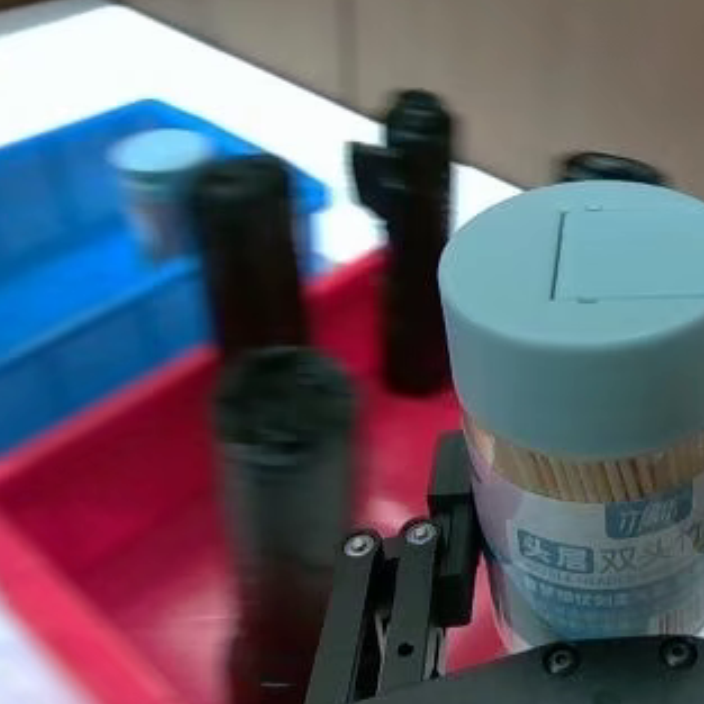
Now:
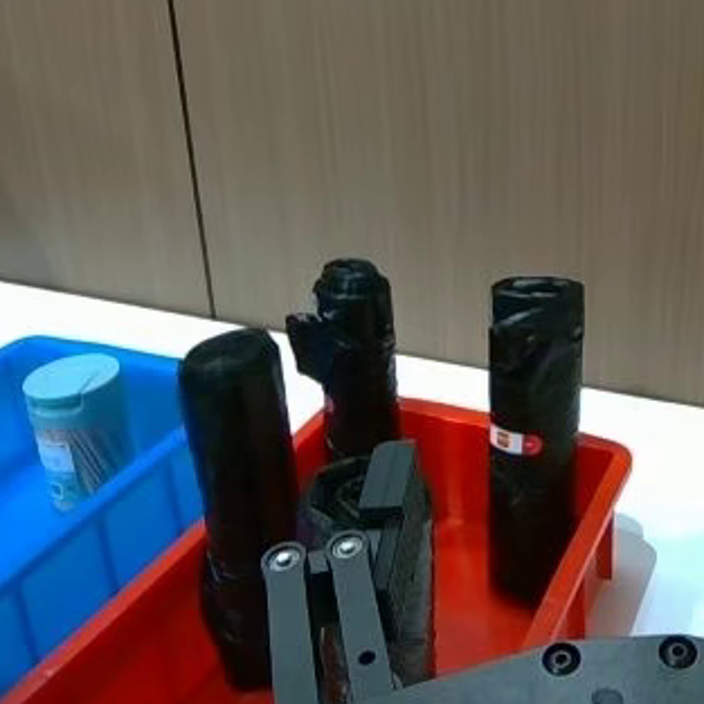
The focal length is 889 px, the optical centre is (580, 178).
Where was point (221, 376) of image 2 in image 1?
[224, 205]
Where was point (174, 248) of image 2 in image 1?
[317, 29]
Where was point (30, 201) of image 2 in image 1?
out of view
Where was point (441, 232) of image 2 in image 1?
[572, 69]
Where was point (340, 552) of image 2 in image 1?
on the gripper
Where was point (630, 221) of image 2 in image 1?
out of view
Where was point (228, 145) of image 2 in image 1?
out of view
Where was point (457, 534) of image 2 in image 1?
hidden
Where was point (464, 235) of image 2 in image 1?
[595, 76]
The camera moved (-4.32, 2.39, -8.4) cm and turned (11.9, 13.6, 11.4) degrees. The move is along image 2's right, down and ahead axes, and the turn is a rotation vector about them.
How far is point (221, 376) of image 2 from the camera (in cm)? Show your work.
Match in image 1: (224, 205)
Lens distortion: small
With the camera's turn undone = (224, 205) rotated by (-11.9, -13.6, -11.4) degrees = (-37, 519)
Shift in x = -37 - 221 = -258 px
Pixels from centre = -37 - 580 = -617 px
Depth = (focal length * move right - pixels from centre * move ahead) / shift = (889 * (-4.32) - (-617) * (-8.4)) / (-258) = (-3840.48 - 5182.8) / (-258) = -9023.28 / (-258) = 35.0 cm
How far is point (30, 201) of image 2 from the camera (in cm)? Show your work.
Match in image 1: out of view, so can't triangulate
Depth: about 76.5 cm
